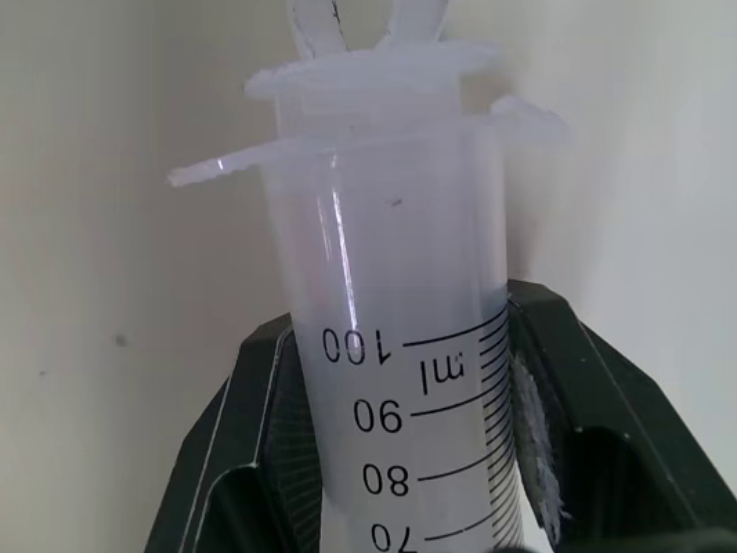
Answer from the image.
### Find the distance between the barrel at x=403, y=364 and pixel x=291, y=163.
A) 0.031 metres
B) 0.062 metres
A) 0.031 metres

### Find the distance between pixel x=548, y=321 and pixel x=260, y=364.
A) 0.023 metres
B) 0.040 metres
B) 0.040 metres

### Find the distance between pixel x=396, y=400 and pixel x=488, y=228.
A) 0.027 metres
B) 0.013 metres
A) 0.027 metres

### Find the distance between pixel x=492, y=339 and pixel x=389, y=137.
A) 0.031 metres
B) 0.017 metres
A) 0.031 metres

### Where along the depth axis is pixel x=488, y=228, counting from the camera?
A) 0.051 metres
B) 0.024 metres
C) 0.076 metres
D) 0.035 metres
C) 0.076 metres

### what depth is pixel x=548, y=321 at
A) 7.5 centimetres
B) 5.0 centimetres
A) 7.5 centimetres

